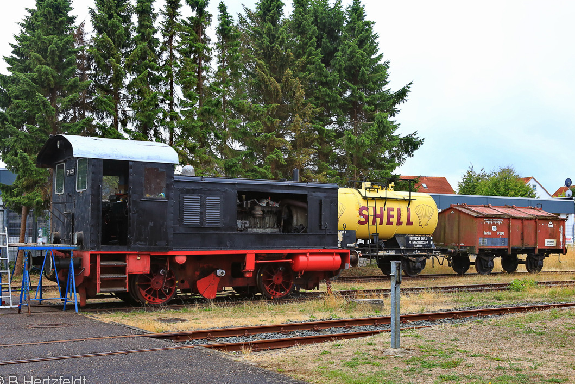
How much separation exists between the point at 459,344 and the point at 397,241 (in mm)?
11868

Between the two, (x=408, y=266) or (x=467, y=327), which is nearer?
(x=467, y=327)

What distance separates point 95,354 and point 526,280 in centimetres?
1480

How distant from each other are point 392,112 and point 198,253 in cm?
1960

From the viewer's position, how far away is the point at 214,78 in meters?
25.1

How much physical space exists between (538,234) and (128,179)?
1982 centimetres

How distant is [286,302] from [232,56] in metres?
14.8

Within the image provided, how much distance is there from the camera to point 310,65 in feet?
93.5

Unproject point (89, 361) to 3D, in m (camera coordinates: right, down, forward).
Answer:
(-2.62, 2.24, 7.05)

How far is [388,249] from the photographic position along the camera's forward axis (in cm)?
1982

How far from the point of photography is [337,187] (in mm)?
15734

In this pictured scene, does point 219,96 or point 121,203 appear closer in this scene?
point 121,203

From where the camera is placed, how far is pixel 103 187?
13.0 metres

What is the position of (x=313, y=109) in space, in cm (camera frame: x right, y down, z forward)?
(131, -424, 2748)

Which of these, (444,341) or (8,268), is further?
(8,268)

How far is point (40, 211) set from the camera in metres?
19.4

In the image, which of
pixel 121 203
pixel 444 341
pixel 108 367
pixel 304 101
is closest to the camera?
pixel 108 367

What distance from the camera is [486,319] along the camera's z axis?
36.8ft

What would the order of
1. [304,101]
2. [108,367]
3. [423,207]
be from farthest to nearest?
[304,101] → [423,207] → [108,367]

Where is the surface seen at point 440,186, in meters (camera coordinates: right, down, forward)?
(18.92, -0.70, 66.06)

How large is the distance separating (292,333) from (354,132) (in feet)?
68.2

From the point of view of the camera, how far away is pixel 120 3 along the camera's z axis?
71.1 feet

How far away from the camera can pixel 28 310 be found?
11019 mm
